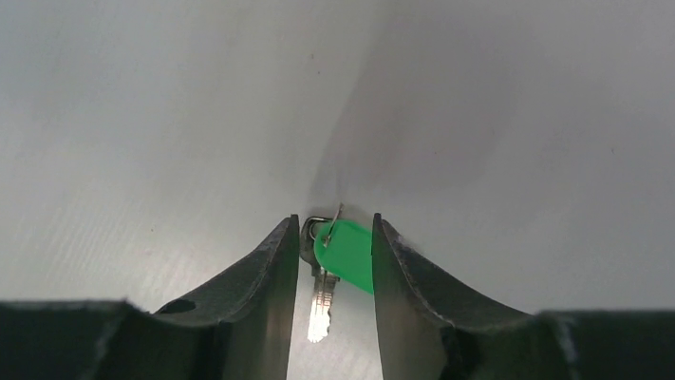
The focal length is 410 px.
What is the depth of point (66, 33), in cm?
16.7
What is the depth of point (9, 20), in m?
0.167
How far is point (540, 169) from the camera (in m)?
0.162
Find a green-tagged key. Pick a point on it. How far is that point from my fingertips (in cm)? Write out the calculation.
Where the fingertips would meet: at (334, 229), depth ≈ 14.9 cm
Green-tagged key: at (345, 256), depth ≈ 16.3 cm
Forward = object depth − fingertip depth = 16.3 − 14.9 = 1.4 cm
Right of the fingertips ≈ 0.4 cm
Down from the fingertips ≈ 1.2 cm
Distance = √(forward² + right² + down²) = √(1.4² + 0.4² + 1.2²) = 1.9 cm
